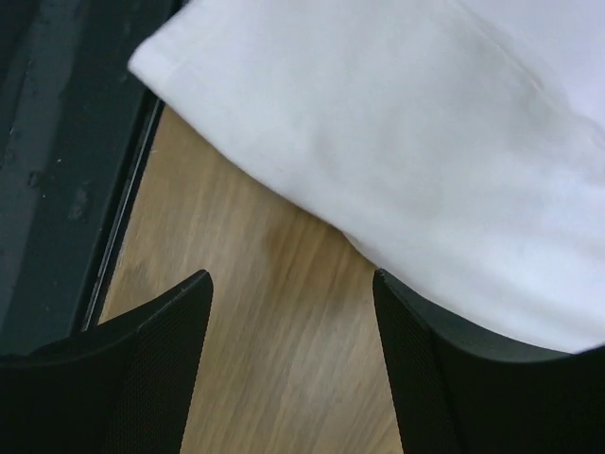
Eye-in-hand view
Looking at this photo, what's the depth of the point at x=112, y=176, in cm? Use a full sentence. The point at x=112, y=176 has a depth from the camera of 19.7 centimetres.
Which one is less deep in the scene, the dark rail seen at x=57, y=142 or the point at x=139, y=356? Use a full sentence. Looking at the dark rail seen at x=57, y=142 and the point at x=139, y=356, what sits nearer the lens is the point at x=139, y=356.
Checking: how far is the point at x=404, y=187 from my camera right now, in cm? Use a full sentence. The point at x=404, y=187 appears at a camera distance of 18.9 centimetres.
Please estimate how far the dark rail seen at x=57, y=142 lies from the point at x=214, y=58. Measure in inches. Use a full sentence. The point at x=214, y=58 lies at a distance from the dark rail seen at x=57, y=142 of about 3.8 inches.
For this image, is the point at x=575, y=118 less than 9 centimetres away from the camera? No
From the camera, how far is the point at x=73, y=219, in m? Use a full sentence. The z-distance from the camera to the point at x=73, y=219 is 0.202 metres.
